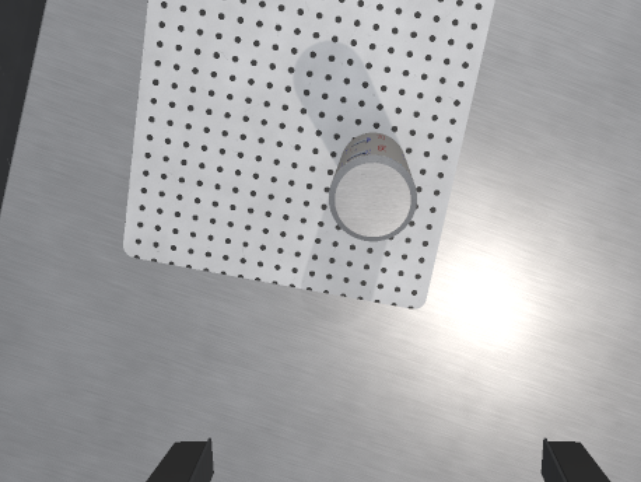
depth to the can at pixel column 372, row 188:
34.2 centimeters
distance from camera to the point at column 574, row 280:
48.5 centimeters
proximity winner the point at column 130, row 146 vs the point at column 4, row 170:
the point at column 130, row 146
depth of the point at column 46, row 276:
52.6 centimeters
